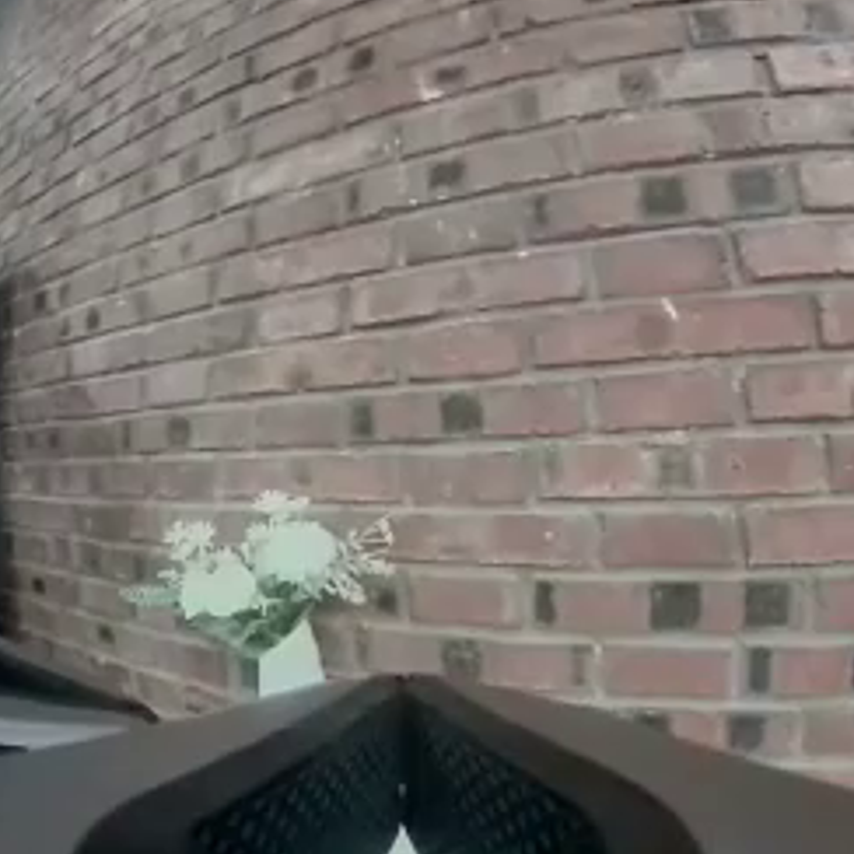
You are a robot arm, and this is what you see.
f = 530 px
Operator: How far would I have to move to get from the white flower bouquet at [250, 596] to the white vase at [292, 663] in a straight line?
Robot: approximately 12.5 cm
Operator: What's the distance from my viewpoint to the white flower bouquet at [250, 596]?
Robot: approximately 41.0 cm
